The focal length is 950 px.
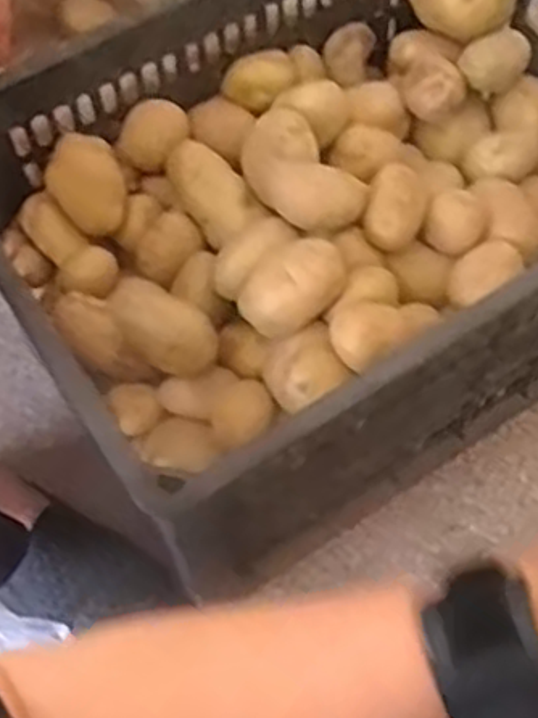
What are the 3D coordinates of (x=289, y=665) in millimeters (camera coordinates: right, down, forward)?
(6, 98, 302)

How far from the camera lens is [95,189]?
71.7 centimetres

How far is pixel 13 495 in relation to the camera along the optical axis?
2.502 ft

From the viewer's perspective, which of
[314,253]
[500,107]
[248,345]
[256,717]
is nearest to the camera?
[256,717]

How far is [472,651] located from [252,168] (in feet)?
1.51

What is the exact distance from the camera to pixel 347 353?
1.989 ft

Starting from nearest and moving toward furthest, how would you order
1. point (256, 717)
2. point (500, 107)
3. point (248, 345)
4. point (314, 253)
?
point (256, 717) → point (314, 253) → point (248, 345) → point (500, 107)

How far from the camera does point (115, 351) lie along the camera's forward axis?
67.5cm

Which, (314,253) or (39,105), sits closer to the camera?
(314,253)

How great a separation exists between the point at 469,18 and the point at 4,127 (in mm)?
368

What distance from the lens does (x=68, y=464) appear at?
87.2cm

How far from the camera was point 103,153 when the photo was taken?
71.8 centimetres

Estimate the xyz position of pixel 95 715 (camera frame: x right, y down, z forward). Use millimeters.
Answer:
(-54, 112, 299)

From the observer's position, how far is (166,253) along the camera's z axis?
718 mm

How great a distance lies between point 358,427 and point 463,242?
151mm

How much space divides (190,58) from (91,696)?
0.57m

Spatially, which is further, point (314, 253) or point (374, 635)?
point (314, 253)

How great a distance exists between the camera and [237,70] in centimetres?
75.8

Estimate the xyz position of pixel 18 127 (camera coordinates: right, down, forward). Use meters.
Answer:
(-0.187, -0.173, 0.733)

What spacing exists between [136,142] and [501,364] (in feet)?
1.10

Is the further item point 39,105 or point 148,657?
point 39,105

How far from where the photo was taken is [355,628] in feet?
1.00

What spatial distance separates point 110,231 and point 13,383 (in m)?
0.26
